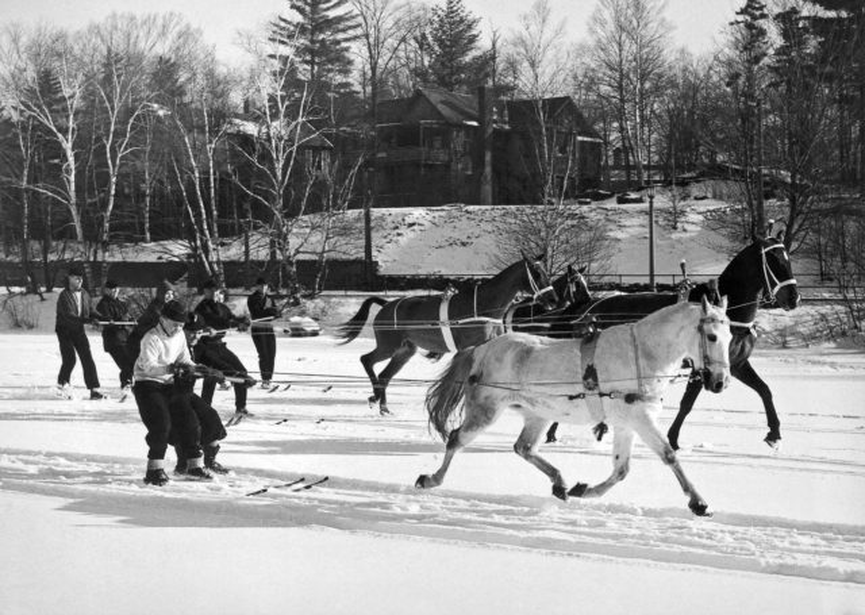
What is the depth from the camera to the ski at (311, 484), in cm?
866.4
